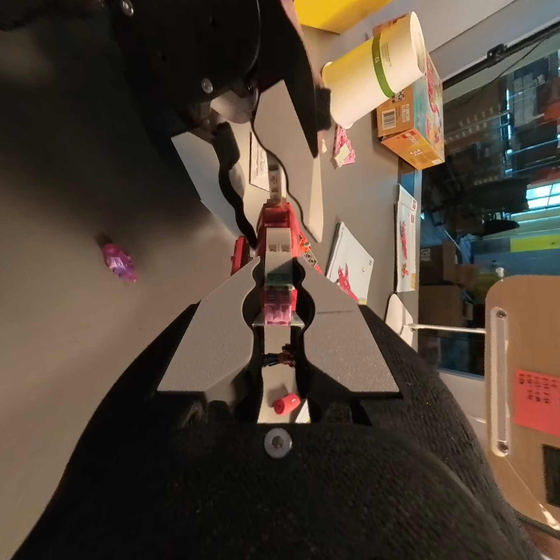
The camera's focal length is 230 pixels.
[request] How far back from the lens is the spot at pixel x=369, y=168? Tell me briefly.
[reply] Looks like 42.9 centimeters.
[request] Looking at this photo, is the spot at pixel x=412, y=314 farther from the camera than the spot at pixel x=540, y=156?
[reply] no
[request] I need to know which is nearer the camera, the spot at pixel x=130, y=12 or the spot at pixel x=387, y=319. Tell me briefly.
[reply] The spot at pixel x=130, y=12, I think.
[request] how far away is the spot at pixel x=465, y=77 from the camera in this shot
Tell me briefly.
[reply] 74.8 centimeters or so.
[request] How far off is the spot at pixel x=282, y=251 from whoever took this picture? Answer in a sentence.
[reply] Its depth is about 13.9 centimeters.
